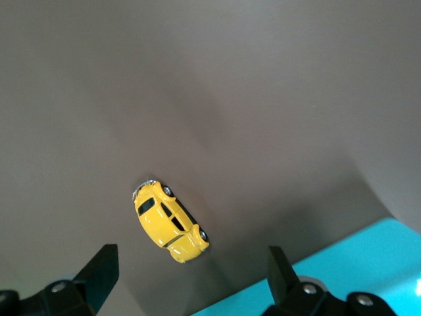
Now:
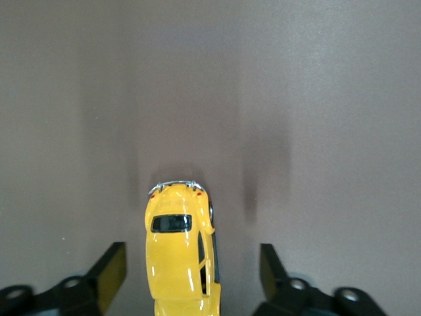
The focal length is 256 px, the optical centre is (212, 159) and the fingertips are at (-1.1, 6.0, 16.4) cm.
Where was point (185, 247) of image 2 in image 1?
[158, 214]
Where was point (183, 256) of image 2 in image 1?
[160, 220]
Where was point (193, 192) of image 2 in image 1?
[150, 185]
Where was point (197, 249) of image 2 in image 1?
[166, 213]
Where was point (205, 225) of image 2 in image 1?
[164, 200]
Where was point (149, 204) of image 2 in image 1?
[134, 204]
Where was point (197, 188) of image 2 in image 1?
[152, 182]
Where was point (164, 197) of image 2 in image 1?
[139, 196]
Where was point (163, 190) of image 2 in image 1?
[138, 193]
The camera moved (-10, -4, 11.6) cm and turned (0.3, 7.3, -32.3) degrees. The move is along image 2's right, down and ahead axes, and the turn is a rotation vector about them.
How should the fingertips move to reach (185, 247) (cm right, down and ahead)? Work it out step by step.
Same point in image 1: (158, 214)
Lens distortion: small
With the camera's turn undone = (158, 214) rotated by (-0.3, -7.3, 32.3) degrees = (102, 169)
Disparity in x = 102 − 185 = -83 px
Pixels from centre = 102 − 212 = -110 px
Depth = (focal length × move right − pixels from centre × move ahead) ÷ disparity = (256 × (-10) − (-110) × 11.6) ÷ (-83) = (-2560 − (-1276)) ÷ (-83) = -1284 ÷ (-83) = 15.5 cm
Right of the camera = (x − centre x) × depth ÷ focal length = (185 − 212) × 15.5 ÷ 256 = -1.6 cm
Down from the camera = (y − centre y) × depth ÷ focal length = (247 − 159) × 15.5 ÷ 256 = 5.3 cm
Offset = (right, down, depth) − fingertips = (-1.6, 5.3, 15.5) − (-1.1, 6.0, 16.4) = (-0.5, -0.7, -0.9) cm
Would the fingertips close on that exact spot? yes
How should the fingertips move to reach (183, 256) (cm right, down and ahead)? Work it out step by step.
Same point in image 1: (160, 220)
Lens distortion: small
With the camera's turn undone = (160, 220) rotated by (-0.3, -7.3, 32.3) degrees = (100, 176)
Disparity in x = 100 − 183 = -83 px
Pixels from centre = 100 − 212 = -112 px
Depth = (focal length × move right − pixels from centre × move ahead) ÷ disparity = (256 × (-10) − (-112) × 11.6) ÷ (-83) = (-2560 − (-1299.2)) ÷ (-83) = -1260.8 ÷ (-83) = 15.2 cm
Right of the camera = (x − centre x) × depth ÷ focal length = (183 − 212) × 15.2 ÷ 256 = -1.7 cm
Down from the camera = (y − centre y) × depth ÷ focal length = (256 − 159) × 15.2 ÷ 256 = 5.8 cm
Offset = (right, down, depth) − fingertips = (-1.7, 5.8, 15.2) − (-1.1, 6.0, 16.4) = (-0.6, -0.2, -1.2) cm
Would the fingertips close on that exact spot? yes
